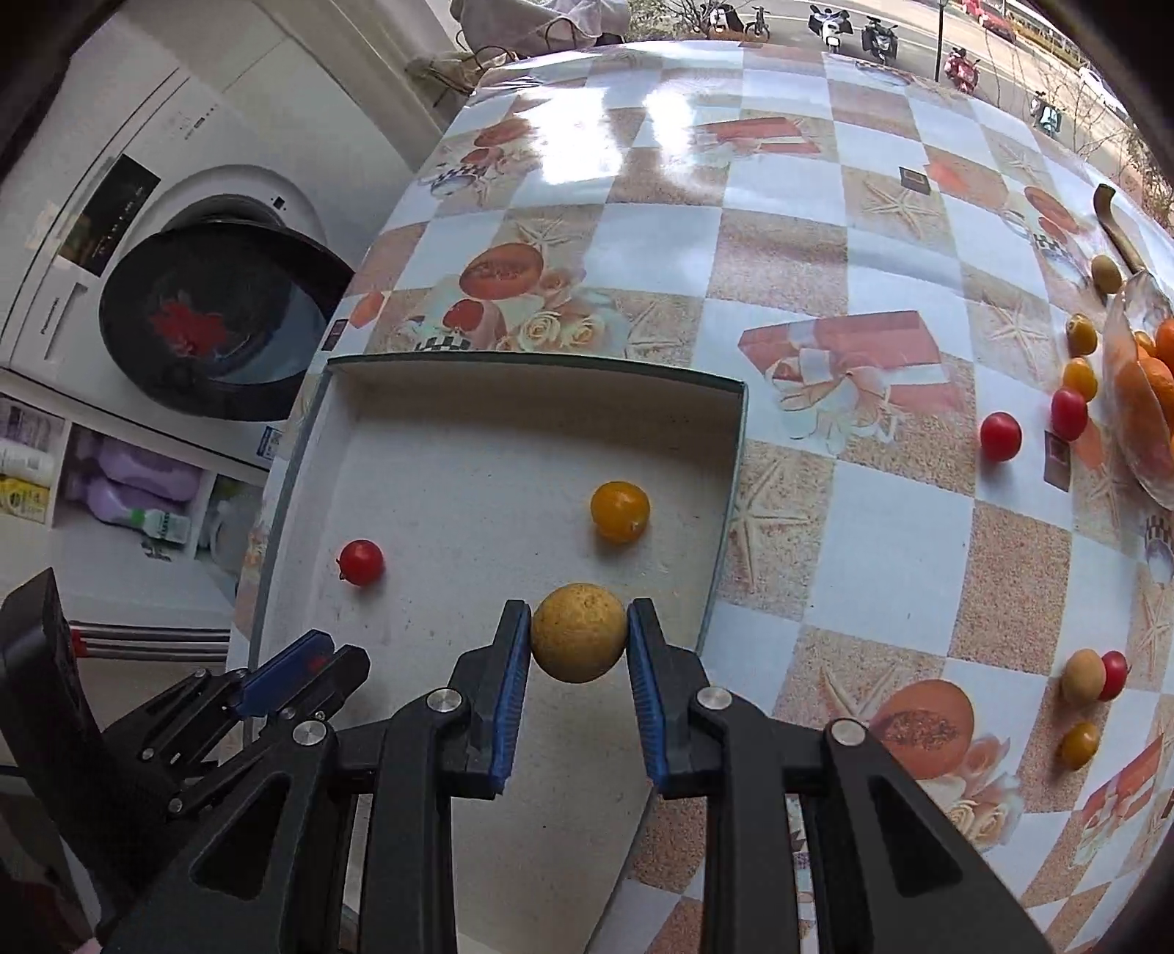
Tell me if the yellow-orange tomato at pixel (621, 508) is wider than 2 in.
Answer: No
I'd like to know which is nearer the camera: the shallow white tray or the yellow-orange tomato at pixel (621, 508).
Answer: That's the yellow-orange tomato.
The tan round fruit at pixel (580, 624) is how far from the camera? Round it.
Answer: Depth: 4 in.
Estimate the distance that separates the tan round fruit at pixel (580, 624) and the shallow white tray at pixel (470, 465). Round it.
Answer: About 5 in, straight-line.
